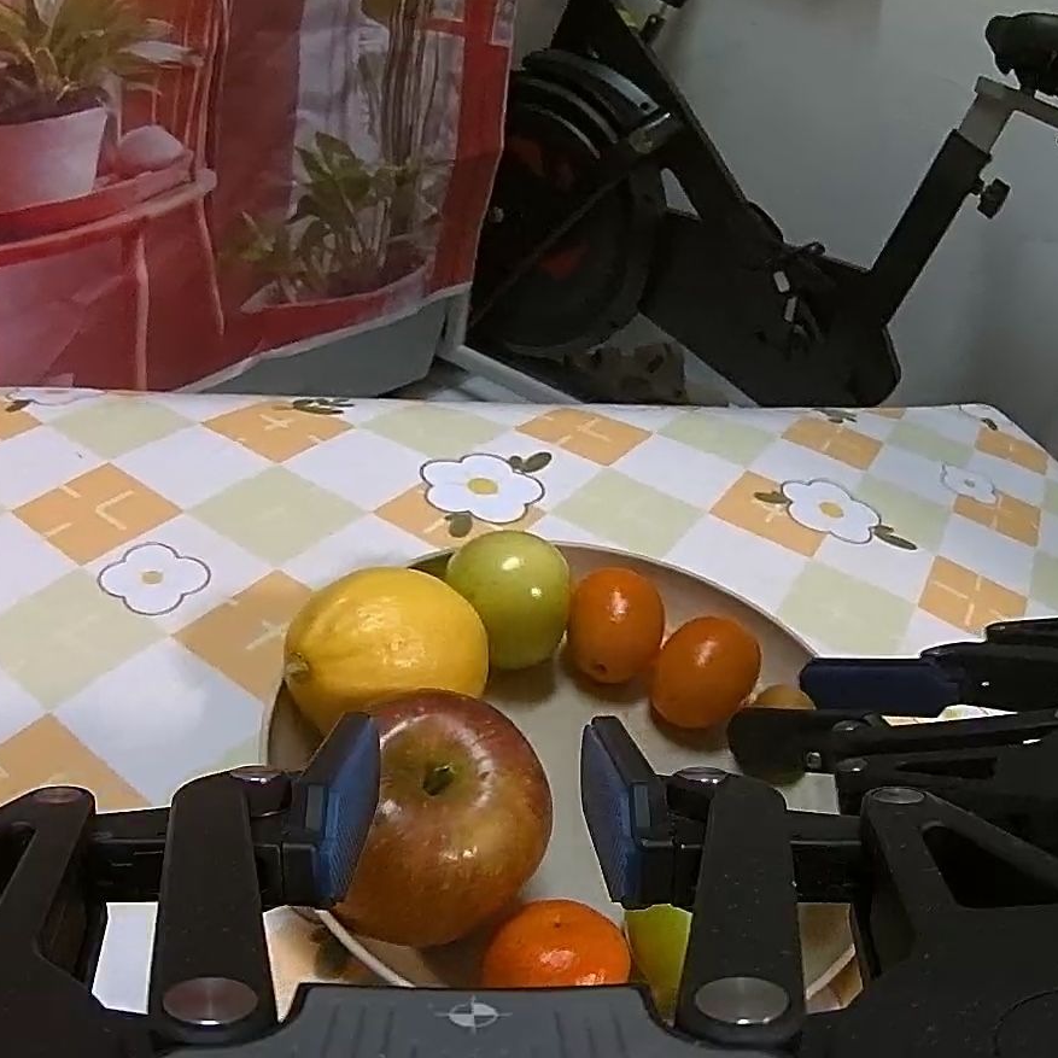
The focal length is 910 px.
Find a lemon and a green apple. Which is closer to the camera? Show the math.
Lemon: at (375, 635), depth ≈ 24.7 cm
Green apple: at (509, 574), depth ≈ 29.5 cm
Depths: 24.7 < 29.5
Closer to the camera: lemon
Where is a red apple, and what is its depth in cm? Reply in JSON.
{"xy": [463, 820], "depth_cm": 20.1}
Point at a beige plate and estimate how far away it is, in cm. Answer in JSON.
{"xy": [550, 700], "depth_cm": 30.7}
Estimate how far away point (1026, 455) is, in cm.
54.1
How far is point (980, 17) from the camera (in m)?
1.05
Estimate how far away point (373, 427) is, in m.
0.45
